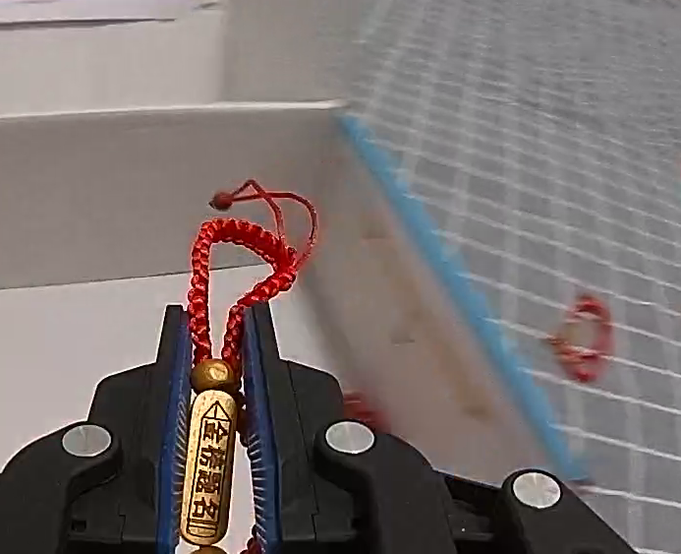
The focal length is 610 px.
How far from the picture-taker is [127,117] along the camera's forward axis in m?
0.27

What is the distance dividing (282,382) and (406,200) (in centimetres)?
19.8

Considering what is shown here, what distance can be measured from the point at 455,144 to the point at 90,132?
0.39 m

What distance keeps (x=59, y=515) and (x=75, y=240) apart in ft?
0.92

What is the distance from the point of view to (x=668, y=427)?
0.38 m

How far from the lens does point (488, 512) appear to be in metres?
0.08

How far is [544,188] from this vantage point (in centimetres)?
55.9

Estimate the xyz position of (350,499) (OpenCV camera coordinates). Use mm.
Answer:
(2, 29, 76)

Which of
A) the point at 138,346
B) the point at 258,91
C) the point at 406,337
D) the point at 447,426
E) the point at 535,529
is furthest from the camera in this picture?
the point at 258,91

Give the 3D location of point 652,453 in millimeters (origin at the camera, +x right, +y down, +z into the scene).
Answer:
(215, 124, 360)

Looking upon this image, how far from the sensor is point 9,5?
0.40 metres

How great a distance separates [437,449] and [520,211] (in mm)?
296

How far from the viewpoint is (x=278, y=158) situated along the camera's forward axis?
32.8 centimetres

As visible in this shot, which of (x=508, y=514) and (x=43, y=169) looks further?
(x=43, y=169)

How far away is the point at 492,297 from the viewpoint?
42.5 centimetres

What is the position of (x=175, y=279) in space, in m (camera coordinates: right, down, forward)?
(-0.100, 0.003, 0.361)

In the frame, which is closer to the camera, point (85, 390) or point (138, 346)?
point (85, 390)

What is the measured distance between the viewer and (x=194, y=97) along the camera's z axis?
0.50 meters

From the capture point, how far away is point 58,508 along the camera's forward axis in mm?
62

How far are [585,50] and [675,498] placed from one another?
2.446 feet

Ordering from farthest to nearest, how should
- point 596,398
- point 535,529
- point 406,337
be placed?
point 596,398 > point 406,337 > point 535,529

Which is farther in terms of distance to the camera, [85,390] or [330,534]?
[85,390]

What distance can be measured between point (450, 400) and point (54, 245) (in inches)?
8.81
